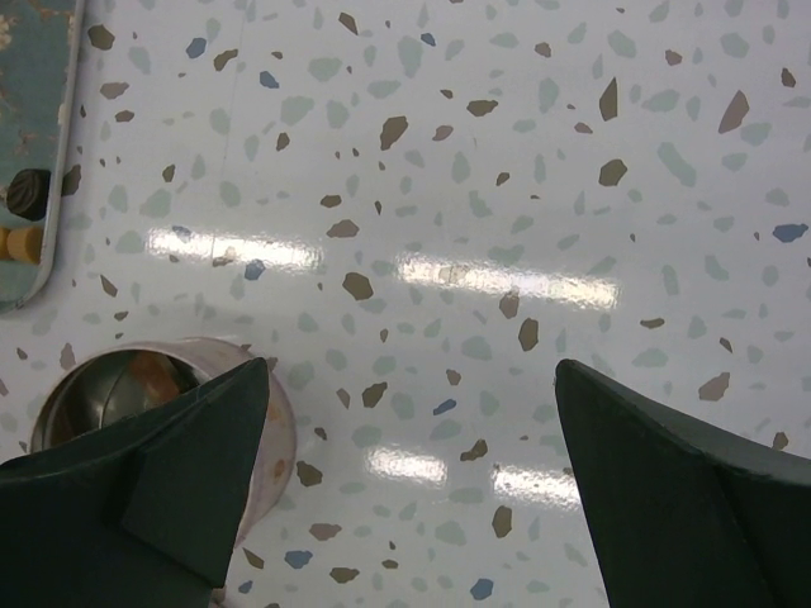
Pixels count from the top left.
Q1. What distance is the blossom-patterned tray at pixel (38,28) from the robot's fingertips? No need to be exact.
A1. 0.39 m away.

